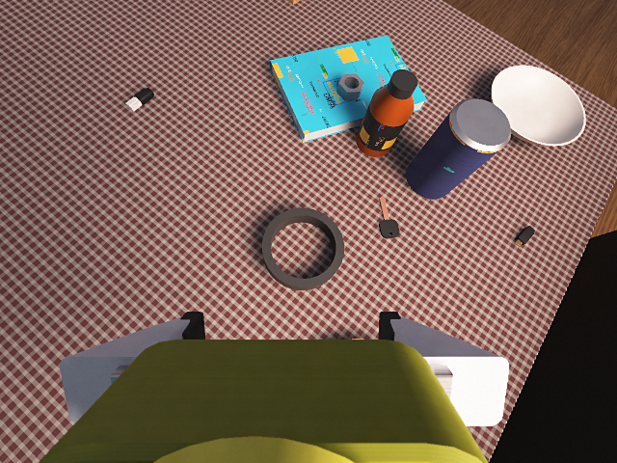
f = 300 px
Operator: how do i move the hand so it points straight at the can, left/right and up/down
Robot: Right: 16.2 cm and up: 9.6 cm
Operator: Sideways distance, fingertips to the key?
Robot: Right: 10.9 cm
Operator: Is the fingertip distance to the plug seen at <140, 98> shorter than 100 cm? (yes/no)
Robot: Yes
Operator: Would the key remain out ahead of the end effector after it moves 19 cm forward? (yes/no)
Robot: Yes
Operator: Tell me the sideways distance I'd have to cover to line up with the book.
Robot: Right: 2.4 cm
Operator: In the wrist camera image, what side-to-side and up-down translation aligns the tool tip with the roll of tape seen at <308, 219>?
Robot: Right: 0.6 cm and up: 1.4 cm
